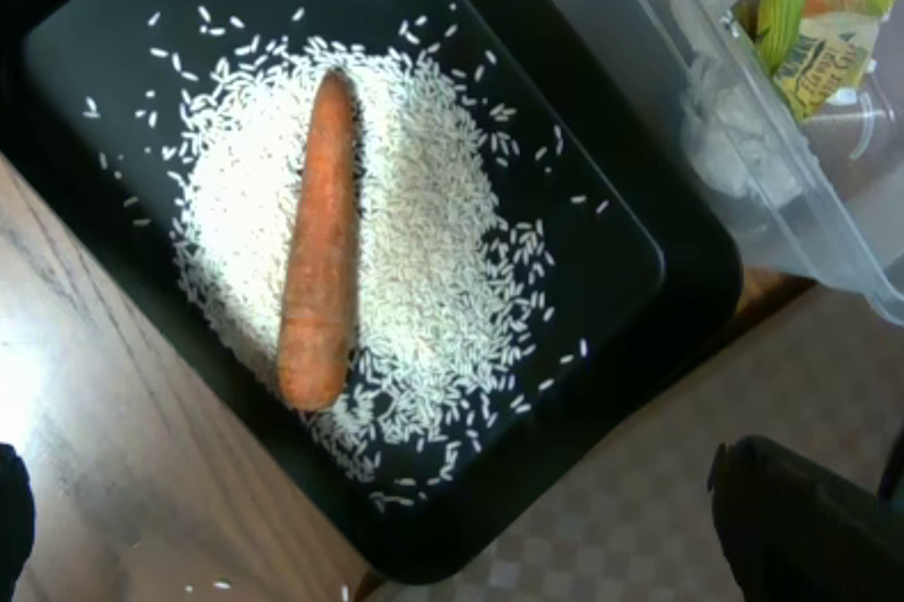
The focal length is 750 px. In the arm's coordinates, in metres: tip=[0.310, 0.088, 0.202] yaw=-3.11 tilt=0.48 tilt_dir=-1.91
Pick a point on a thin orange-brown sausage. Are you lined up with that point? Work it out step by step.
Thin orange-brown sausage: pixel (319, 312)
Spot straight below the gripper: (269, 297)
Offset right in the image ≈ 0.017 m
Offset up in the image ≈ -0.004 m
Image right, in the arm's axes = (cos(yaw), sin(yaw)) = (cos(-3.11), sin(-3.11)) = (-1.000, -0.032)
Image up, in the arm's axes = (-sin(yaw), cos(yaw)) = (0.032, -1.000)
Move = offset right · image right + offset up · image up = 0.017 · (-1.000, -0.032) + (-0.004) · (0.032, -1.000) = (-0.017, 0.003) m
New position = tip + move = (0.310, 0.088) + (-0.017, 0.003) = (0.293, 0.091) m
Distance to move = √((-0.017)² + 0.003²) = 0.017 m
Lined up (within 0.02 m)? 0.017 < 0.02, so yes
